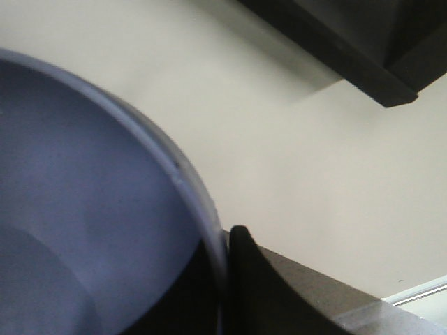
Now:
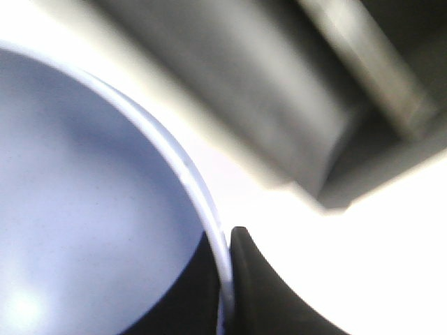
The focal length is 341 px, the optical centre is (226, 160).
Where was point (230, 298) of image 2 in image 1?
on the gripper
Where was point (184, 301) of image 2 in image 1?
on the gripper
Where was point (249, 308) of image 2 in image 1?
on the gripper
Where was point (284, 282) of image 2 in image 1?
on the gripper
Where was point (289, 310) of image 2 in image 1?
on the gripper
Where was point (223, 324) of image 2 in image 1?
on the gripper
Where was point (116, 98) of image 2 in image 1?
moved
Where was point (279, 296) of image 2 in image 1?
on the gripper
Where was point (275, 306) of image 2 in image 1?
on the gripper
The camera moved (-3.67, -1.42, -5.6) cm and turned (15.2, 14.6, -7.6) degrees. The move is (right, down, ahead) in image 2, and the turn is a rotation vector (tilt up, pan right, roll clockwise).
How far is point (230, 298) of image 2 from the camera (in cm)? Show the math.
Match in image 1: it moves with the camera, so can't triangulate
Estimated depth ≈ 9.2 cm
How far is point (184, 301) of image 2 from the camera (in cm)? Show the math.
Match in image 1: it moves with the camera, so can't triangulate
Estimated depth ≈ 7.3 cm
